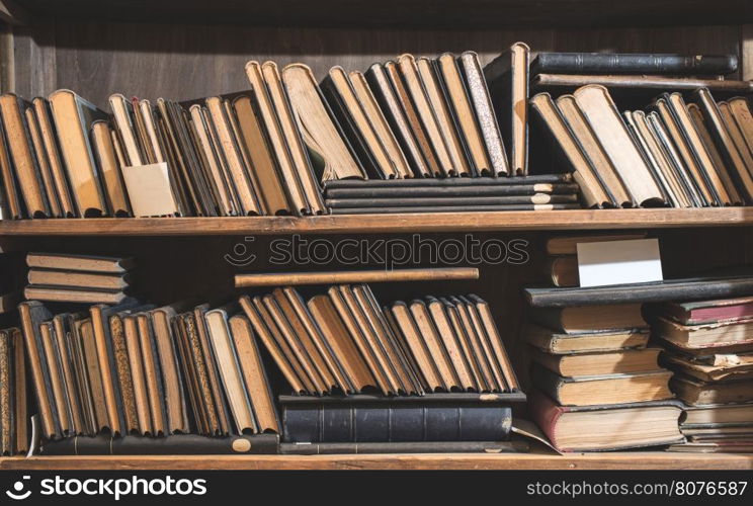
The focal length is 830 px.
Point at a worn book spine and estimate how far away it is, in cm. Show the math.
Position in the image: (162, 446)
Edge pixels: (43, 446), (277, 444)
Span in pixels = √((277 - 43)² + (446 - 444)²) = 234 px
Actual span ≈ 31.9 cm
Distance from the camera = focal length × actual span / span in pixels = 830 × 31.9 / 234 = 113.1 cm
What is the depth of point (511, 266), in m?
1.32
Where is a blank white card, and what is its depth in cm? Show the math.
Position in the image: (619, 262)
Edge pixels: (578, 265), (661, 260)
Span in pixels = √((661 - 578)² + (265 - 260)²) = 83 px
Actual span ≈ 11.6 cm
Distance from the camera = focal length × actual span / span in pixels = 830 × 11.6 / 83 = 116.0 cm
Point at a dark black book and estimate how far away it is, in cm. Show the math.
Position in the image: (633, 63)
Edge pixels: (531, 63), (736, 65)
Span in pixels = √((736 - 531)² + (65 - 63)²) = 205 px
Actual span ≈ 28.5 cm
Distance from the camera = focal length × actual span / span in pixels = 830 × 28.5 / 205 = 115.4 cm
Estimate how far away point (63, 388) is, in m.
1.12
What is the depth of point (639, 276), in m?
1.15
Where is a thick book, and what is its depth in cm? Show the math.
Position in the image: (393, 420)
Edge pixels: (283, 418), (510, 420)
Span in pixels = √((510 - 283)² + (420 - 418)²) = 227 px
Actual span ≈ 31.2 cm
Distance from the camera = focal length × actual span / span in pixels = 830 × 31.2 / 227 = 114.1 cm
